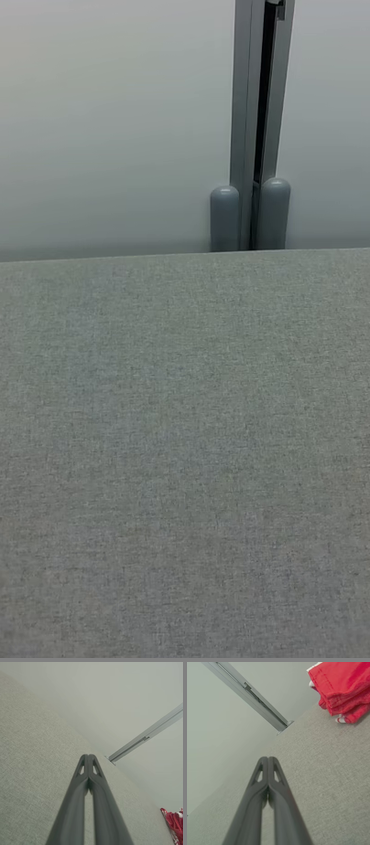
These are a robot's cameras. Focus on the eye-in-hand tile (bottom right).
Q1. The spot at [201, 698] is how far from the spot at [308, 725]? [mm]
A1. 522mm

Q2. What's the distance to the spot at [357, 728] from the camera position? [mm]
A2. 238mm

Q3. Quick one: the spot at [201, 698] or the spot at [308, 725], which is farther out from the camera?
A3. the spot at [201, 698]

